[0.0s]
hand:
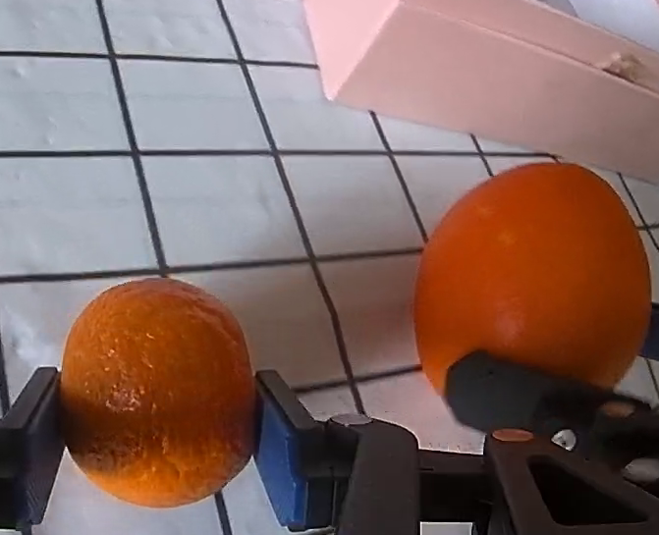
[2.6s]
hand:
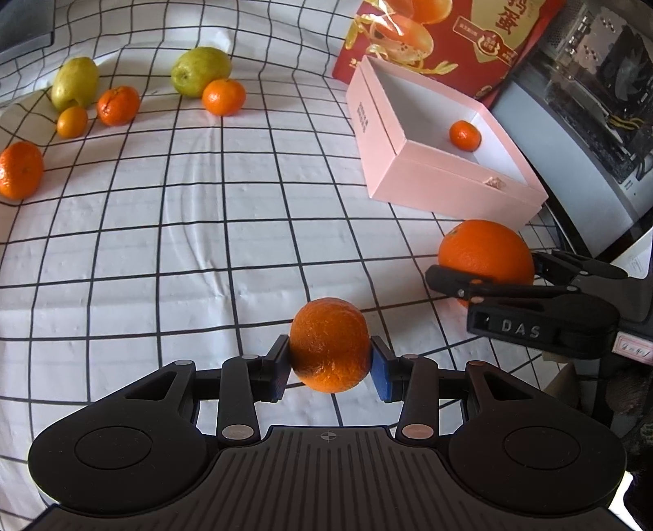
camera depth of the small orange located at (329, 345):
12 centimetres
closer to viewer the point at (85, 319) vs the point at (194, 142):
the point at (85, 319)
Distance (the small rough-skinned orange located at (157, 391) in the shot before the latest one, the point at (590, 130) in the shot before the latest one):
24 centimetres
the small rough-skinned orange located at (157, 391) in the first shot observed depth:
12 centimetres
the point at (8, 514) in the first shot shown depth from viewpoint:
9 centimetres
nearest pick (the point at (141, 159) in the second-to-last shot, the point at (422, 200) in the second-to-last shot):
the point at (141, 159) in the second-to-last shot
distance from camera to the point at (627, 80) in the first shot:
28 centimetres
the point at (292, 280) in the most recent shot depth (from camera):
20 centimetres
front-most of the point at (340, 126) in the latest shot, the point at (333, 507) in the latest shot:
the point at (333, 507) in the latest shot
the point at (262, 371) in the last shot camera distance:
10 centimetres
